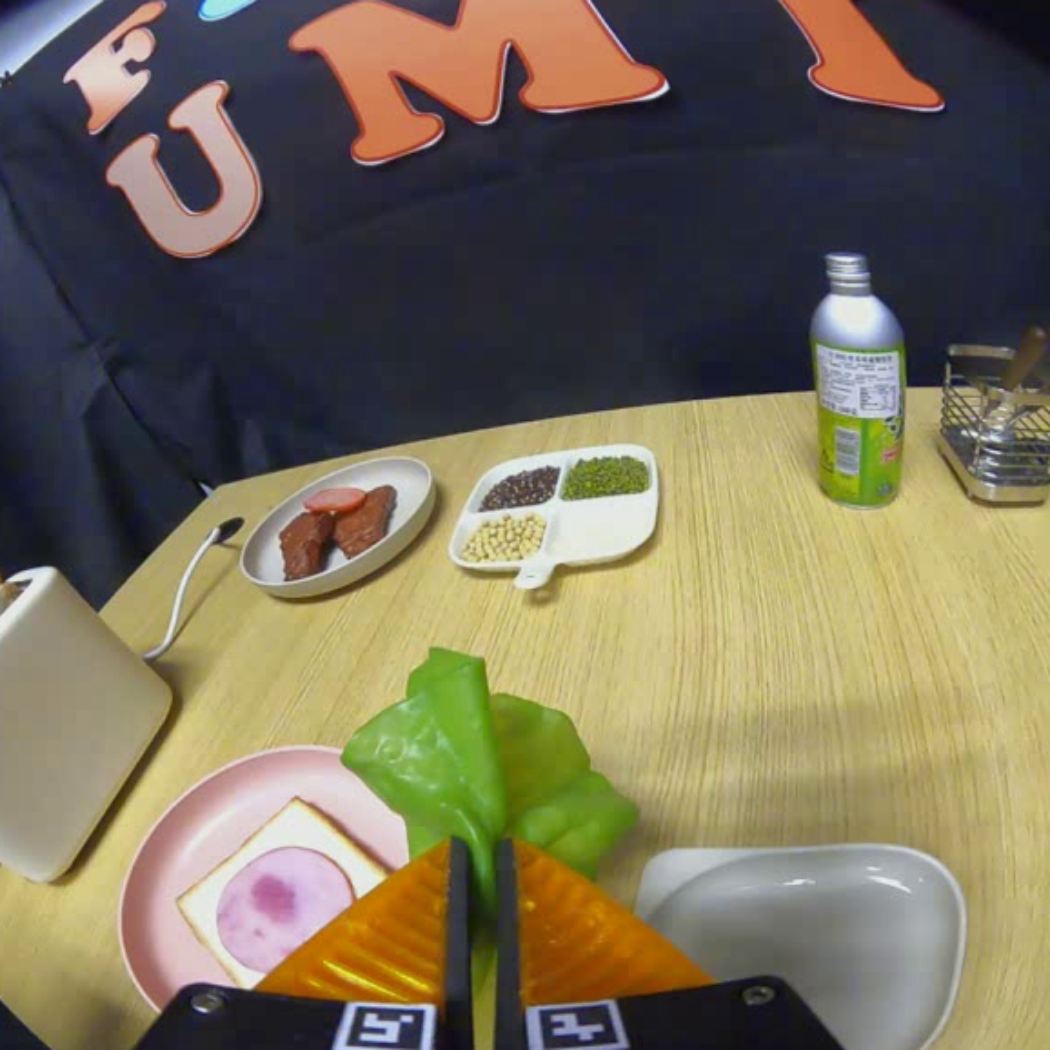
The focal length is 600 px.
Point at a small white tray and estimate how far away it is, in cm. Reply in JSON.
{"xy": [593, 531], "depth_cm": 40.7}
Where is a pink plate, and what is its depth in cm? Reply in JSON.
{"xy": [229, 803], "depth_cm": 30.8}
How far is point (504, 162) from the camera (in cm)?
46.1
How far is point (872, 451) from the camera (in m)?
0.307
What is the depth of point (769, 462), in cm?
42.0
